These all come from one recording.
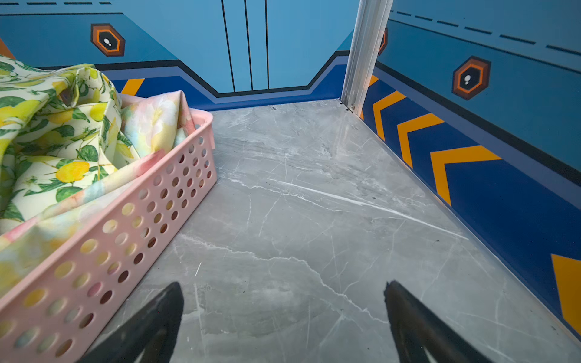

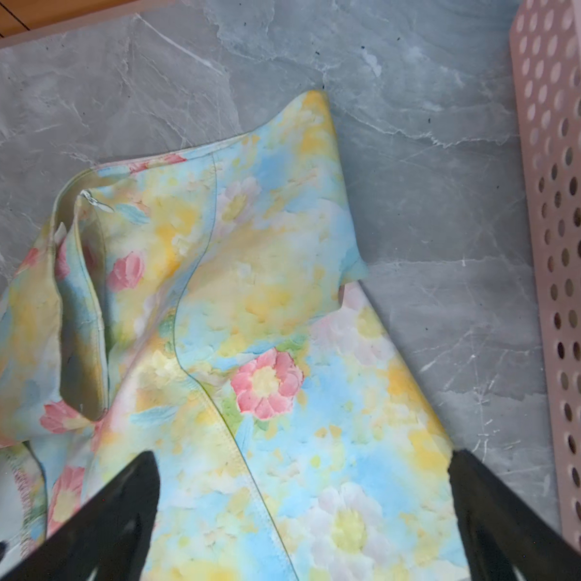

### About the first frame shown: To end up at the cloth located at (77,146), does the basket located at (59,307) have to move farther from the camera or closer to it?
farther

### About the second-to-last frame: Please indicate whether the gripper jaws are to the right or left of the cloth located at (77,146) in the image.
right

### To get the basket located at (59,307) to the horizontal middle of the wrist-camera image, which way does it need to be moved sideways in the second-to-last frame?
right

